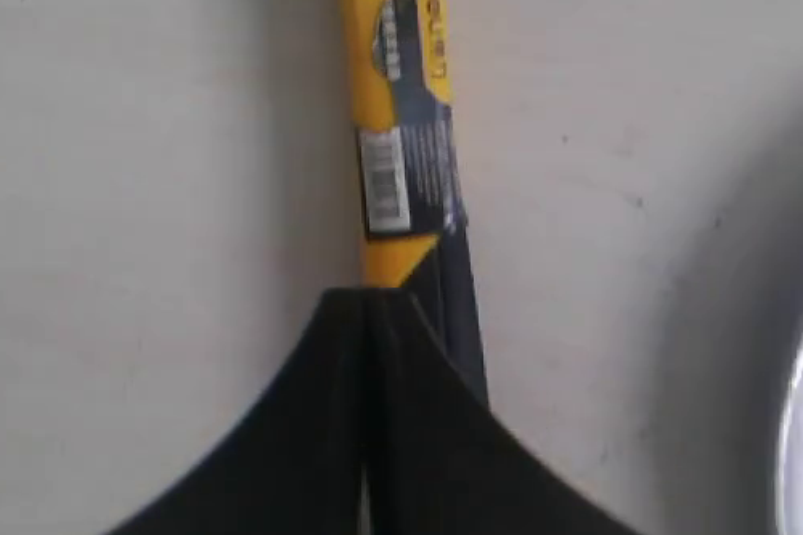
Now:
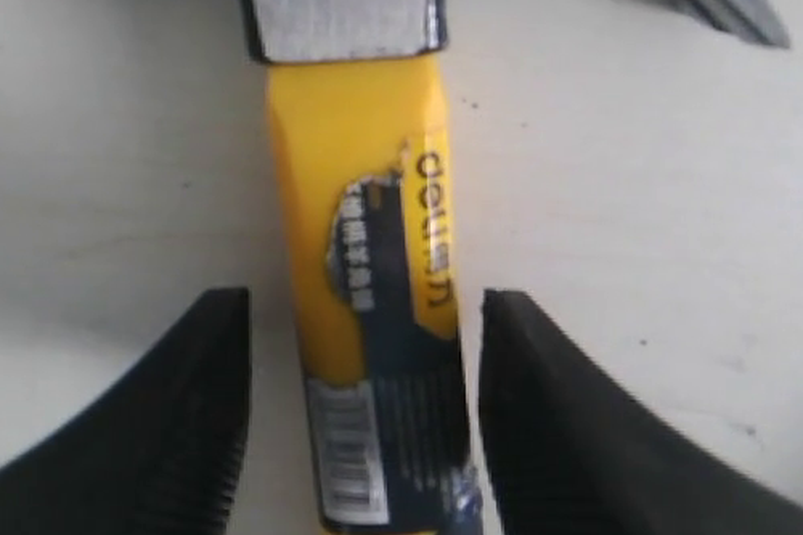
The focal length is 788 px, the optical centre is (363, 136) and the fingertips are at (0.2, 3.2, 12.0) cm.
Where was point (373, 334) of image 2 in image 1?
[399, 95]
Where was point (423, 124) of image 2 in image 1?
out of view
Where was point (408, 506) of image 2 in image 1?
[422, 216]
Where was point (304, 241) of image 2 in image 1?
[359, 37]
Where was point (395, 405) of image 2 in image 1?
[414, 144]
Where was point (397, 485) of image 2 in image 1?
[415, 200]
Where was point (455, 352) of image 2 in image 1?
[449, 113]
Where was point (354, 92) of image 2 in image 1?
out of view
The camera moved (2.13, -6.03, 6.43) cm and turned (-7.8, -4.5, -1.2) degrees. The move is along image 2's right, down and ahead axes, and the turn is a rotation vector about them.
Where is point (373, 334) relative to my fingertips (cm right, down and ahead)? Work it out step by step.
Match in image 1: (399, 95)
Lens distortion: small
Without the rotation = (399, 95) rotated by (7.8, 4.5, 1.2) degrees = (465, -13)
Shift in y = -13 - 334 = -347 px
Pixels from centre = -13 - 136 = -149 px
Depth = (focal length * move down - pixels from centre * move ahead) / shift = (788 * (-6.03) - (-149) * 6.43) / (-347) = (-4751.64 - (-958.07)) / (-347) = -3793.57 / (-347) = 10.9 cm
Right of the camera = (x - centre x) * depth / focal length = (373 - 363) * 10.9 / 788 = 0.1 cm
Down from the camera = (y - centre y) * depth / focal length = (334 - 136) * 10.9 / 788 = 2.7 cm
From the fingertips = (right, down, depth) - fingertips = (0.1, 2.7, 10.9) - (0.2, 3.2, 12.0) = (-0.1, -0.5, -1.1) cm
Between the fingers? yes
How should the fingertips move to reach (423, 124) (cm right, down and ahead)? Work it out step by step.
Match in image 1: out of view, so can't triangulate
Depth by eye: about 10.2 cm
Right of the camera = (x - centre x) * depth / focal length = (423 - 363) * 10.2 / 788 = 0.8 cm
Down from the camera = (y - centre y) * depth / focal length = (124 - 136) * 10.2 / 788 = -0.2 cm
From the fingertips = (right, down, depth) - fingertips = (0.8, -0.2, 10.2) - (0.2, 3.2, 12.0) = (0.6, -3.4, -1.8) cm
Between the fingers? no
